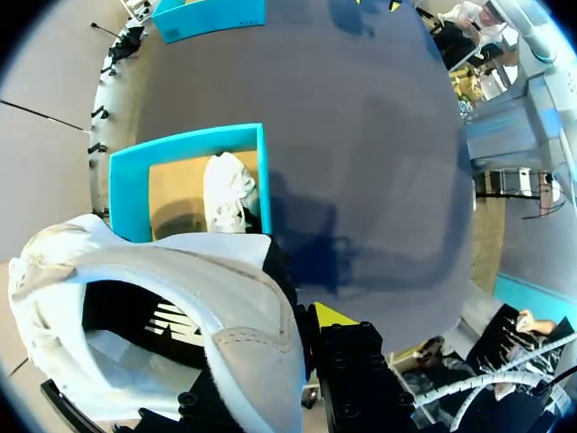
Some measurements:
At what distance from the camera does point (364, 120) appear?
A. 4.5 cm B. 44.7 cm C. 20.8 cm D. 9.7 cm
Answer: B. 44.7 cm
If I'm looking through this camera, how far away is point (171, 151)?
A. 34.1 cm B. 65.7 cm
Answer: A. 34.1 cm
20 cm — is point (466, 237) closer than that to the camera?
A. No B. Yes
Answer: A. No
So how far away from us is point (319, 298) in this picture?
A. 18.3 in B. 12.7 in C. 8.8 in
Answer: A. 18.3 in
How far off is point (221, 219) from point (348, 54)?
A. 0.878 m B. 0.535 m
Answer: B. 0.535 m
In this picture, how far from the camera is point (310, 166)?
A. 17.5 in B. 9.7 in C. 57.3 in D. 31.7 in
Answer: A. 17.5 in
